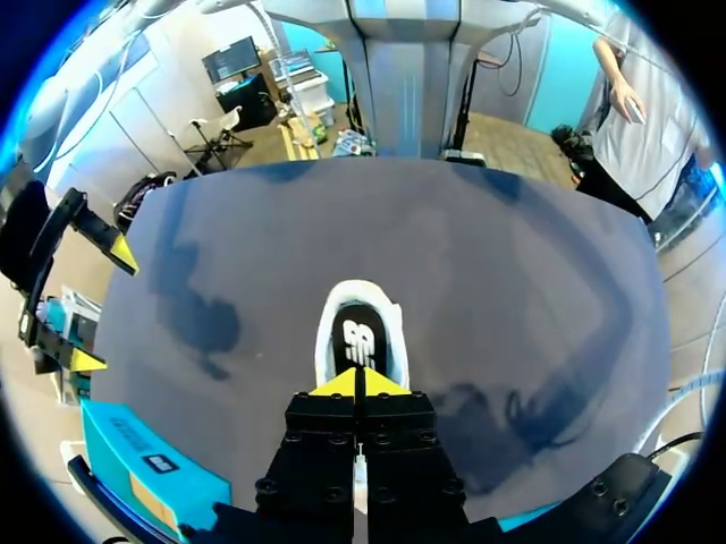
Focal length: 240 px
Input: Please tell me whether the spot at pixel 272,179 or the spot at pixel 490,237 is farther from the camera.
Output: spot at pixel 272,179
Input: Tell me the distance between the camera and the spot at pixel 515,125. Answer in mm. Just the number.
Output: 1602
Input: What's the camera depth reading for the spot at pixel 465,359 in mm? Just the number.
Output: 285
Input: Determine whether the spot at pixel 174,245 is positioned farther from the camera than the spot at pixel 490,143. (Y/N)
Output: N
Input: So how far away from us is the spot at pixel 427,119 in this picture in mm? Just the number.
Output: 594
